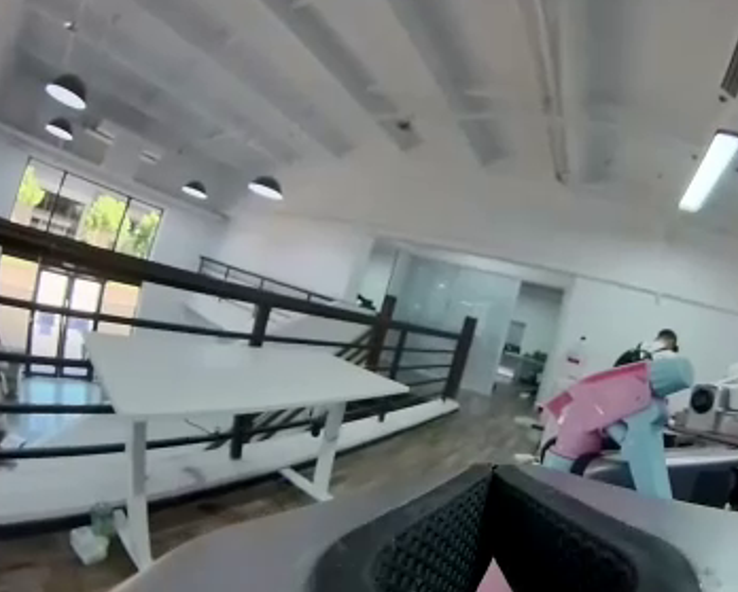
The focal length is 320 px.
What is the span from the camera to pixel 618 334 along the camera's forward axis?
308.4 centimetres

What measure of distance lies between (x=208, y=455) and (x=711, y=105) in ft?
15.137

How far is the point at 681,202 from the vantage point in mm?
2088

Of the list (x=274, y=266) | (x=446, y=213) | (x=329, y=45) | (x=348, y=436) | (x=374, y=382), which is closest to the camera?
(x=374, y=382)

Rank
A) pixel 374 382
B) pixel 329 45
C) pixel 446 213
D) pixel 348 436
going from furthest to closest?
pixel 446 213 → pixel 329 45 → pixel 348 436 → pixel 374 382

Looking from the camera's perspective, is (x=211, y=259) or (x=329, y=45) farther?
(x=211, y=259)

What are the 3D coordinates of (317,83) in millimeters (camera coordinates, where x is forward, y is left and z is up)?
(4382, 908, 3013)

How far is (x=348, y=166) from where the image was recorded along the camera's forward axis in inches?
241.63

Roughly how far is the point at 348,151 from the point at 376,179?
1027 millimetres

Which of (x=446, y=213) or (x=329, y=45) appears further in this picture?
(x=446, y=213)

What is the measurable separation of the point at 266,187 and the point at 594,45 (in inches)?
185.75

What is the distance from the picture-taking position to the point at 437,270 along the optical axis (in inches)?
265.61

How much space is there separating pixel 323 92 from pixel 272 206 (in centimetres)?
311.7

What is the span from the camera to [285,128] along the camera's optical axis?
18.774 ft

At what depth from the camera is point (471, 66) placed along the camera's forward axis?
2.938 m

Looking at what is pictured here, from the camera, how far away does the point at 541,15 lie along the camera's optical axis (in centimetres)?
170.1

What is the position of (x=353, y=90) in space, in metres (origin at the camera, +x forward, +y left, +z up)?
(4.163, 0.366, 2.800)

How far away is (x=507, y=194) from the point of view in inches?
170.04

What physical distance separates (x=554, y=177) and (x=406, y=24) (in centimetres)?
283.9

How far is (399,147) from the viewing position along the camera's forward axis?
520.4cm

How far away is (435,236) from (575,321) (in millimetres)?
2472

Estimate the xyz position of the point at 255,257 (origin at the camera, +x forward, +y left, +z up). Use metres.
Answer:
(7.220, 2.461, 0.816)
